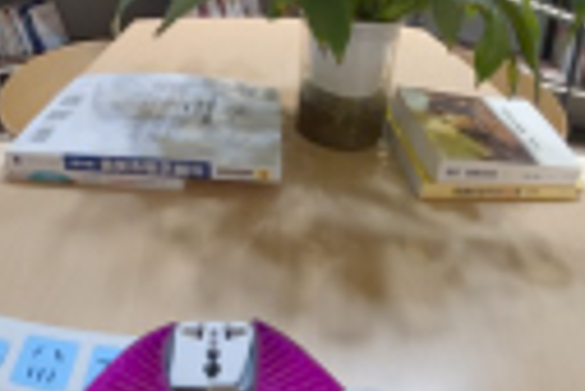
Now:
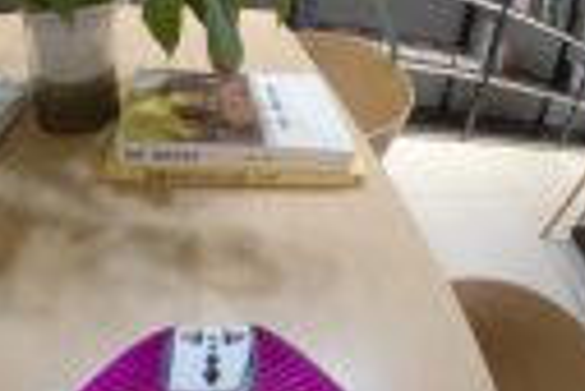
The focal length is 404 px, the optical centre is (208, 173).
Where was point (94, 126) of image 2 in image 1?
[373, 142]
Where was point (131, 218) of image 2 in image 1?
[461, 232]
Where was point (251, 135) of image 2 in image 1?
[524, 155]
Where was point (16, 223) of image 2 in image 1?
[361, 244]
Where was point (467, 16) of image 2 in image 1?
[550, 28]
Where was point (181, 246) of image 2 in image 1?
[507, 253]
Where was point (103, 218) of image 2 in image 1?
[440, 234]
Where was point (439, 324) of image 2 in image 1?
out of view
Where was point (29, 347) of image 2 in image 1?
[445, 365]
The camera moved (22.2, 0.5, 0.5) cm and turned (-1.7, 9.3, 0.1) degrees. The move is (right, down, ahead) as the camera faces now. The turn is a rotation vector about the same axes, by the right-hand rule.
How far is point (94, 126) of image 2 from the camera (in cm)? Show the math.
Match in image 1: (373, 142)
Lens distortion: too large to triangulate
Estimated depth ≈ 40.5 cm
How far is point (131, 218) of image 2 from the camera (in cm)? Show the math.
Match in image 1: (461, 232)
Lens distortion: too large to triangulate
Estimated depth ≈ 31.1 cm
